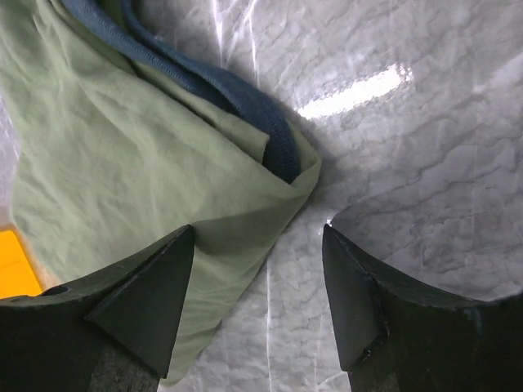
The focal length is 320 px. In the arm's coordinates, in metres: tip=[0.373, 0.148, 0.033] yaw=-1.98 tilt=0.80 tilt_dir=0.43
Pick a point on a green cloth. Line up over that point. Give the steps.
Green cloth: at (129, 159)
Where the gripper would land: (256, 234)
Gap right in the image: about -0.082 m
Gap up in the image: about 0.024 m
Image right, in the arm's axes = (cos(yaw), sin(yaw)) = (cos(-1.98), sin(-1.98)) = (-0.398, -0.917)
Image up, in the arm's axes = (-sin(yaw), cos(yaw)) = (0.917, -0.398)
Move = gap right * image right + gap up * image up = -0.082 * (-0.398, -0.917) + 0.024 * (0.917, -0.398) = (0.055, 0.066) m
Goal = tip + move = (0.373, 0.148) + (0.055, 0.066) = (0.428, 0.214) m
Distance to move = sqrt(0.055^2 + 0.066^2) = 0.086 m
Lined up already (within 0.02 m)? 0.086 >= 0.02, so no
